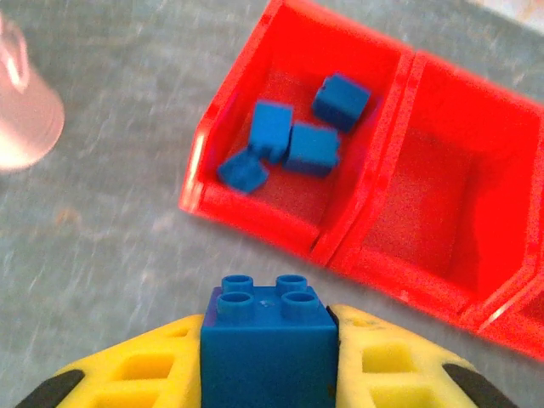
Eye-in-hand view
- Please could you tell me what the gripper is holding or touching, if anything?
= It is holding a blue toy brick with studs on top.
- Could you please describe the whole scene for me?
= A gripper with yellow fingers is holding a blue toy brick above a grey surface. Ahead of it is a red plastic tray divided into compartments, one of which has several blue blocks in it while the one beside it looks empty. Part of a pale pink object that looks like a cup or jug is at the left edge.
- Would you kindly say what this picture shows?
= It shows a yellow-fingered gripper with a blue toy brick near a red divided tray that has some blue blocks in it, with part of a pale pink object off to the left.
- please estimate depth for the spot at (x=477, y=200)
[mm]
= 294
